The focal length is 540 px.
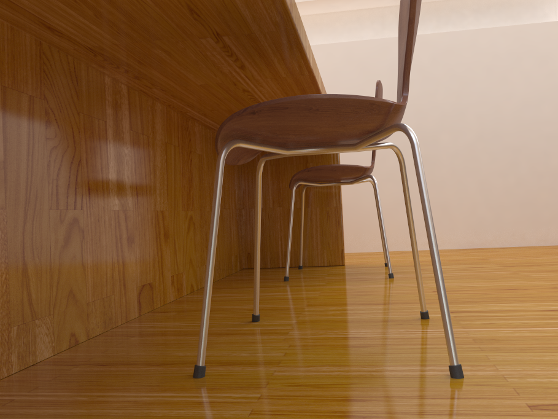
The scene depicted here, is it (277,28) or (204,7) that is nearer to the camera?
(204,7)

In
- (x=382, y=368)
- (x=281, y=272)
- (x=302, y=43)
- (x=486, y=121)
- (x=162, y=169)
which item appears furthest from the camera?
(x=486, y=121)

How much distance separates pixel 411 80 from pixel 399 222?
800mm

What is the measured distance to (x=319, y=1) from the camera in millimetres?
3170

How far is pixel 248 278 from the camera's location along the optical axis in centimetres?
204

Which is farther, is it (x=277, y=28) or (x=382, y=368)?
(x=277, y=28)

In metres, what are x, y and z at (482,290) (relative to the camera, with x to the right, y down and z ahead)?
(0.55, 0.22, 1.48)

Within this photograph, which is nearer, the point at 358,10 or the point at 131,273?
the point at 131,273

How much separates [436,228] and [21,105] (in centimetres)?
251

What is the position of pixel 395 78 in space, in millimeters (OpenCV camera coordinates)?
(659, -740, 3073)

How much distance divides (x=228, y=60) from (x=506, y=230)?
232 cm

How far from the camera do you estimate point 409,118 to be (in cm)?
306

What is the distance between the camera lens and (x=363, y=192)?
3.10 m

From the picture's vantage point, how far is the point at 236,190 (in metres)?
2.36

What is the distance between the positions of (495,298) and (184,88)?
3.04ft

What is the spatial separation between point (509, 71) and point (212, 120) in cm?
194

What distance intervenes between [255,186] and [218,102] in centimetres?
90

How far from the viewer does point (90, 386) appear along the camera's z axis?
77cm

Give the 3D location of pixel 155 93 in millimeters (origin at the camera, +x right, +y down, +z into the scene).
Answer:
(-320, -298, 1401)

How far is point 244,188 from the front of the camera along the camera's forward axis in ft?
7.96

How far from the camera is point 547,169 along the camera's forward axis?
2943 mm

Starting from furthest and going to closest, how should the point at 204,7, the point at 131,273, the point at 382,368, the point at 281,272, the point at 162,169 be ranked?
the point at 281,272
the point at 162,169
the point at 131,273
the point at 204,7
the point at 382,368

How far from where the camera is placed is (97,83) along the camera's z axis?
117 cm
